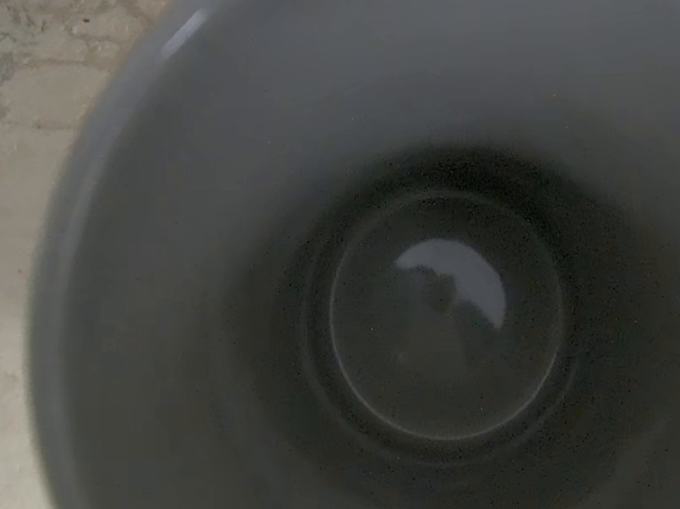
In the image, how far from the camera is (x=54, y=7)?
26.8 cm

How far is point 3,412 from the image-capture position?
0.230 m

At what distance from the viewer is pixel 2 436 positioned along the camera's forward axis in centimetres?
22.8

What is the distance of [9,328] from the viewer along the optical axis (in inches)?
9.34
